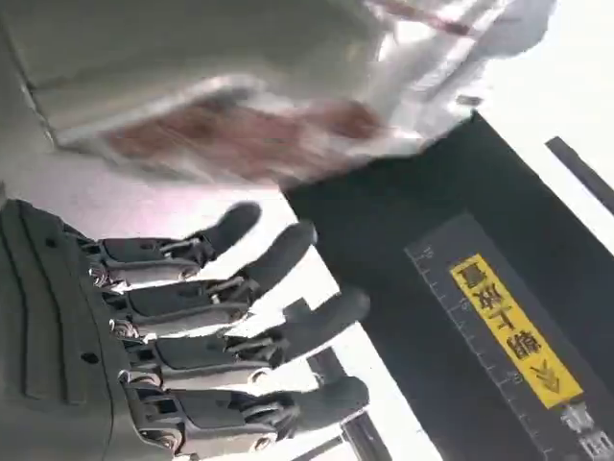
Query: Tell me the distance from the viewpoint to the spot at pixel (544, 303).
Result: Approx. 24.9 centimetres
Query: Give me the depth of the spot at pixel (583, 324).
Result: Approx. 24.2 centimetres
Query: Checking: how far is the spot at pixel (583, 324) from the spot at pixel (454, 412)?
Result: Approx. 8.7 centimetres
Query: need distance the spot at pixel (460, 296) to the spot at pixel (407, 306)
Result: Approx. 3.3 centimetres
